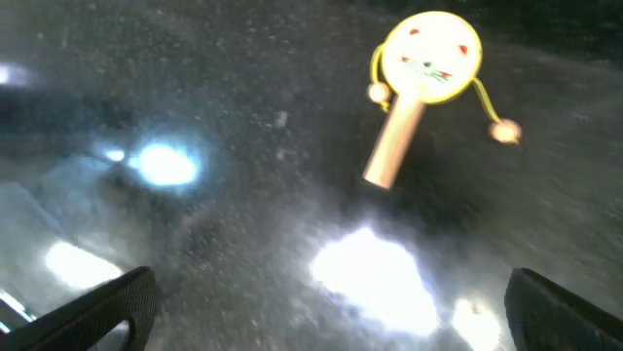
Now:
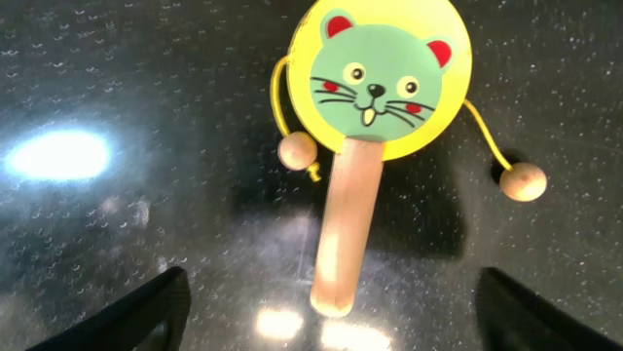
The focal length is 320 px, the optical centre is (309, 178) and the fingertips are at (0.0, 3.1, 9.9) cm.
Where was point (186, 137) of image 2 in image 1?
[321, 80]
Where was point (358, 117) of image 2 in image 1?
[417, 77]
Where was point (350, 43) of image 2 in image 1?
[420, 40]
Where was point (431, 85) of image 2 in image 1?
[457, 64]
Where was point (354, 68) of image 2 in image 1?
[419, 52]
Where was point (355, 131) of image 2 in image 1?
[412, 83]
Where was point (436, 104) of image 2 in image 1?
[458, 75]
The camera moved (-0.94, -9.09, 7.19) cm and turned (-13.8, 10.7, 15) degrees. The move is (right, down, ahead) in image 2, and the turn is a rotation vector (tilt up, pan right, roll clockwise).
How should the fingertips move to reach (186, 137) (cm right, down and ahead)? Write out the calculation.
Same point in image 1: (321, 80)
Lens distortion: small
With the camera's turn undone = (321, 80) rotated by (13.8, -10.7, -15) degrees = (219, -7)
Shift in y = -7 - 137 = -144 px
Pixels from centre = -7 - 178 = -185 px
Depth = (focal length * move down - pixels from centre * move ahead) / shift = (320 * (-9.09) - (-185) * 7.19) / (-144) = (-2908.8 - (-1330.15)) / (-144) = -1578.65 / (-144) = 11.0 cm
Right of the camera = (x - centre x) * depth / focal length = (186 - 309) * 11.0 / 320 = -4.2 cm
Down from the camera = (y - centre y) * depth / focal length = (137 - 178) * 11.0 / 320 = -1.4 cm
Offset = (right, down, depth) - fingertips = (-4.2, -1.4, 11.0) - (0.0, 3.1, 9.9) = (-4.2, -4.5, 1.1) cm
Between the fingers? no
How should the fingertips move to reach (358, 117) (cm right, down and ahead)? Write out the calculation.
Same point in image 1: (417, 77)
Lens distortion: small
With the camera's turn undone = (417, 77) rotated by (13.8, -10.7, -15) degrees = (321, -30)
Shift in y = -30 - 117 = -147 px
Pixels from centre = -30 - 178 = -208 px
Depth = (focal length * move down - pixels from centre * move ahead) / shift = (320 * (-9.09) - (-208) * 7.19) / (-147) = (-2908.8 - (-1495.52)) / (-147) = -1413.28 / (-147) = 9.6 cm
Right of the camera = (x - centre x) * depth / focal length = (358 - 309) * 9.6 / 320 = 1.5 cm
Down from the camera = (y - centre y) * depth / focal length = (117 - 178) * 9.6 / 320 = -1.8 cm
Offset = (right, down, depth) - fingertips = (1.5, -1.8, 9.6) - (0.0, 3.1, 9.9) = (1.5, -4.9, -0.3) cm
Between the fingers? no
